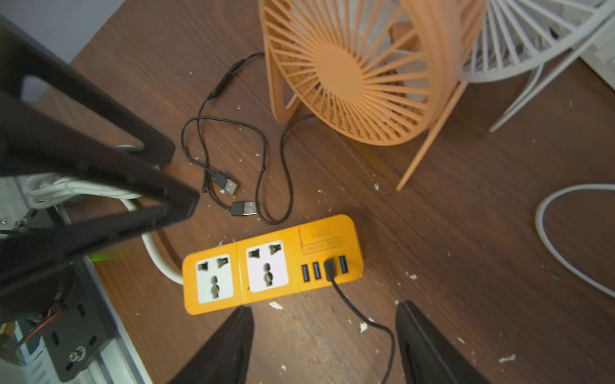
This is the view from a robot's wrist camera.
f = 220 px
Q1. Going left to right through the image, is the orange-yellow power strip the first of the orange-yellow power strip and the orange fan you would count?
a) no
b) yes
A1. b) yes

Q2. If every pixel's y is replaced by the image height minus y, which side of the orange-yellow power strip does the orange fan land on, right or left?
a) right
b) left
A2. a) right

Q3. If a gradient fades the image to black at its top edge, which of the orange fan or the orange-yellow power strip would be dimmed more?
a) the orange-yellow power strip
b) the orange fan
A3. b) the orange fan

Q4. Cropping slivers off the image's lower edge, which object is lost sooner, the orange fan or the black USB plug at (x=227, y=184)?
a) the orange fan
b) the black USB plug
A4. b) the black USB plug

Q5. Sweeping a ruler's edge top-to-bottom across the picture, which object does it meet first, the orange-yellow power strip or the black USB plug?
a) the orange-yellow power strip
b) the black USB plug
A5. b) the black USB plug

